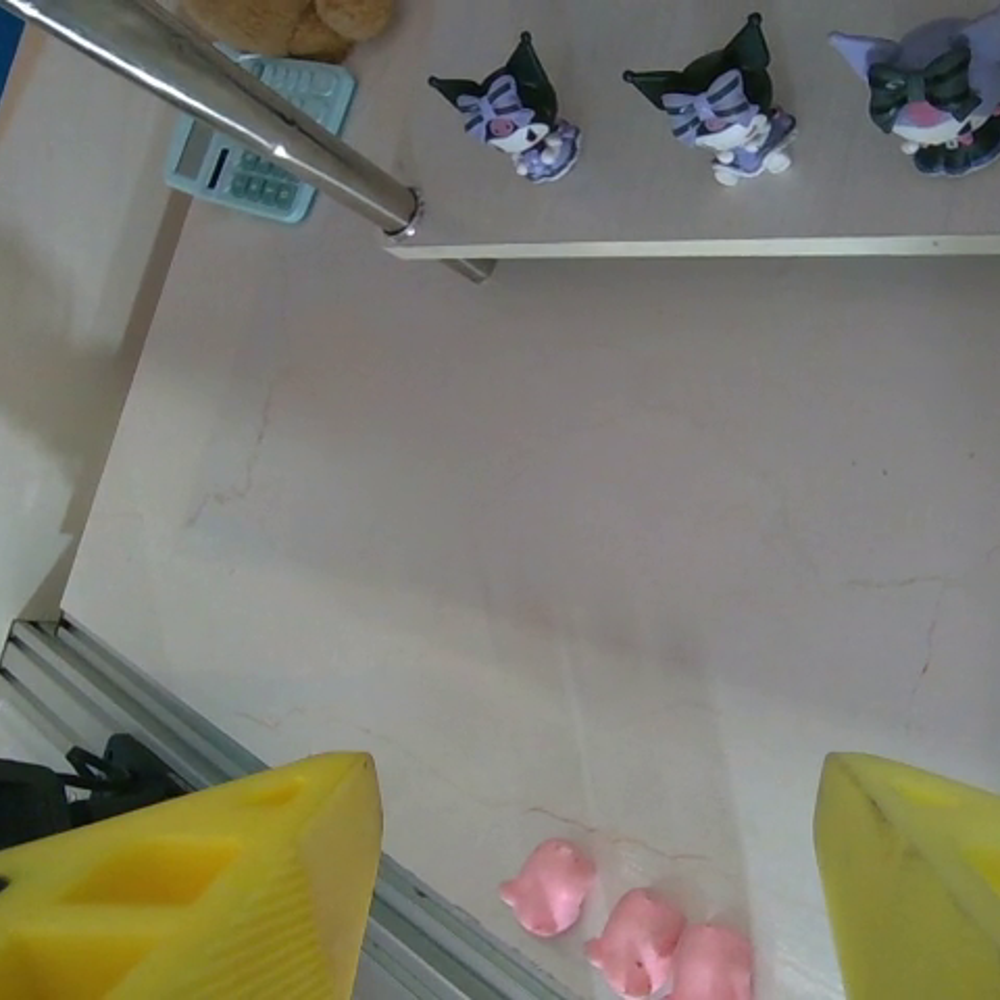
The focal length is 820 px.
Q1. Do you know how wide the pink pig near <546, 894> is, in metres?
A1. 0.041 m

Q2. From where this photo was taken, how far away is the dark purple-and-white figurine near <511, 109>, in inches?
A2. 13.1 in

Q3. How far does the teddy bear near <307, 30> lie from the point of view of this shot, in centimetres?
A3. 58.9 cm

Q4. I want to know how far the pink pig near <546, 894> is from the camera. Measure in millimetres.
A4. 359 mm

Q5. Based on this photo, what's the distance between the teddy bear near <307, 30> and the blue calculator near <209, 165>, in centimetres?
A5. 12.8 cm

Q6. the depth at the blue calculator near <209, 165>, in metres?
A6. 0.628 m

